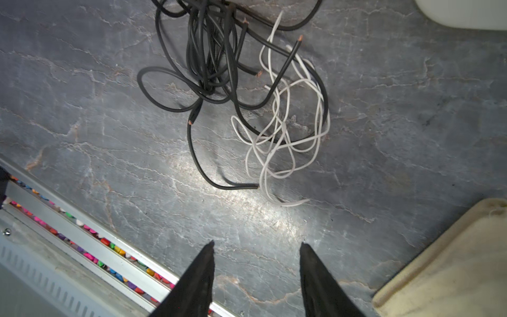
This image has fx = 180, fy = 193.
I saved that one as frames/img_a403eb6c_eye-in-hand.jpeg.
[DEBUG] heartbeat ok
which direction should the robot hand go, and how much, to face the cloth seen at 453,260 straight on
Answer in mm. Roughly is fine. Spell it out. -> one hundred fifty-seven millimetres right; forty-eight millimetres down
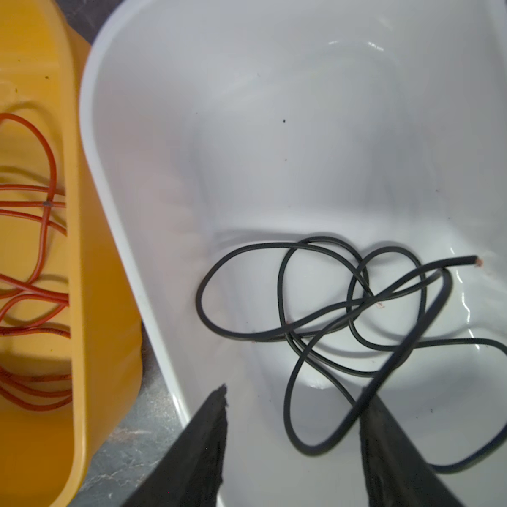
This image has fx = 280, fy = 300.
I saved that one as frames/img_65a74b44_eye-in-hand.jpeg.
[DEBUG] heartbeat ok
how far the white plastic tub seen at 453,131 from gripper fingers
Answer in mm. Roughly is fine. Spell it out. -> one hundred thirty-four millimetres
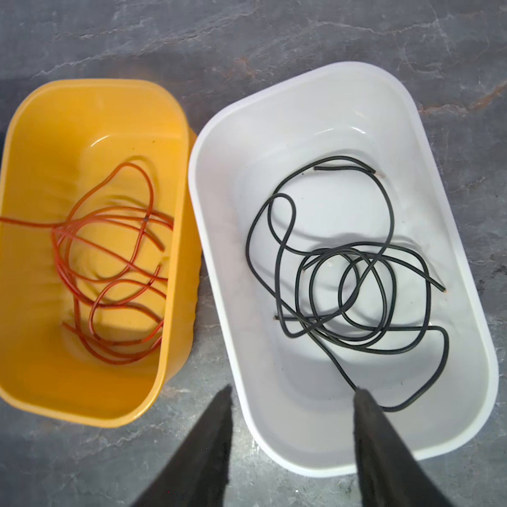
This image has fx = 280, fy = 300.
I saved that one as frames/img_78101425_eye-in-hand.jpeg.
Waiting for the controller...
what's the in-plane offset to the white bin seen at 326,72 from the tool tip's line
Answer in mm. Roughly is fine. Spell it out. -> twenty-six millimetres right; ninety-eight millimetres up
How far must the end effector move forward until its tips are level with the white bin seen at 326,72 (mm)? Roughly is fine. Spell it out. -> one hundred sixty-one millimetres
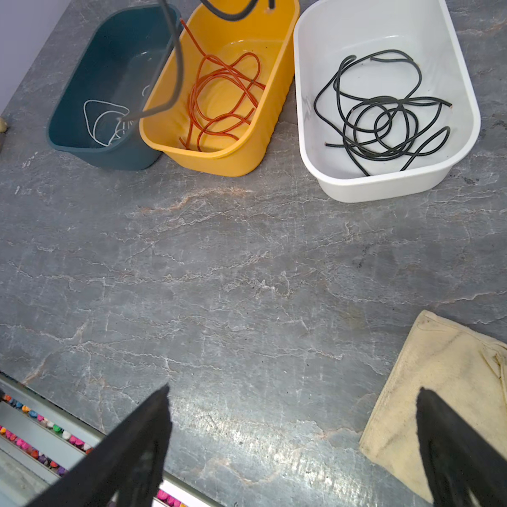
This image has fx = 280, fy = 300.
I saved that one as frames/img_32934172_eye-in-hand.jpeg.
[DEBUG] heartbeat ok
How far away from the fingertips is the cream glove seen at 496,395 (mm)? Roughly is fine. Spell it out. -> two hundred twenty-nine millimetres
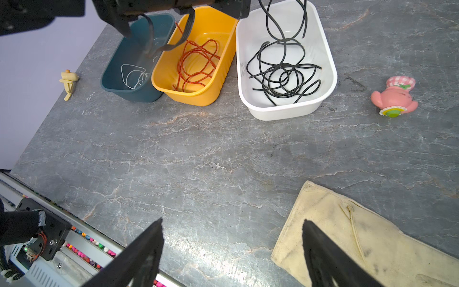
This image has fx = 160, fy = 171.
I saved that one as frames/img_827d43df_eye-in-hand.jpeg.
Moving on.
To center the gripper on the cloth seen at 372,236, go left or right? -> right
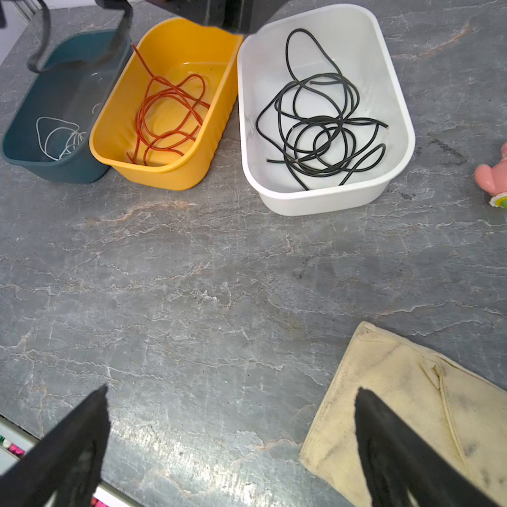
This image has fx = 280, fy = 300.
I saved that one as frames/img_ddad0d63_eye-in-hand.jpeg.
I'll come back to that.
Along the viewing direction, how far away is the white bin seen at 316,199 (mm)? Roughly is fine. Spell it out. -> two hundred seventy-nine millimetres
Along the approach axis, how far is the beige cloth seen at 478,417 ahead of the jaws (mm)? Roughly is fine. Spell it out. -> seventy-eight millimetres
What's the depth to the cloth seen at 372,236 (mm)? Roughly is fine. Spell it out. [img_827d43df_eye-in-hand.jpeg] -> two hundred twenty-three millimetres
